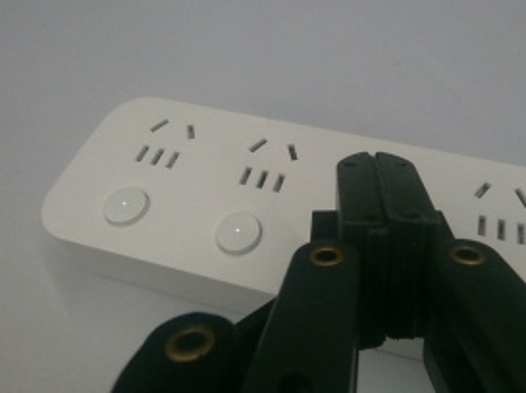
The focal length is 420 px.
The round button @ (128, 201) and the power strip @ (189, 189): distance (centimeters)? 2.1cm
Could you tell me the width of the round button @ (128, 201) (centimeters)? 1.6cm
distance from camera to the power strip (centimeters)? 14.9cm
